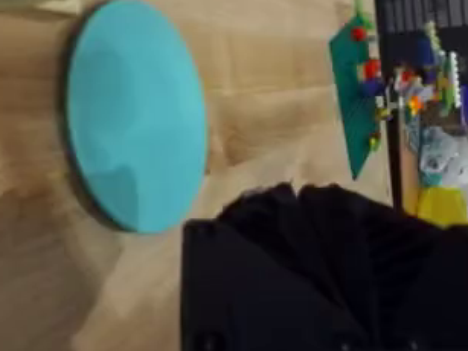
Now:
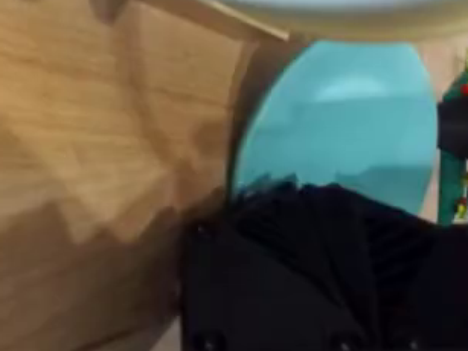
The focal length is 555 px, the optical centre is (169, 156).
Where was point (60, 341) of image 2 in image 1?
out of view
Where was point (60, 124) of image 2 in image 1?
out of view
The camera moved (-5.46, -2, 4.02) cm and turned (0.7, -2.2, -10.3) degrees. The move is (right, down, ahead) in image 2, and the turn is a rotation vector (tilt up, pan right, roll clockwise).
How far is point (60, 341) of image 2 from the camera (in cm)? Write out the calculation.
In image 1: out of view, so can't triangulate
Depth ≈ 13.0 cm
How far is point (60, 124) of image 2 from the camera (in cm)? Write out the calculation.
In image 1: out of view, so can't triangulate
Depth ≈ 12.5 cm
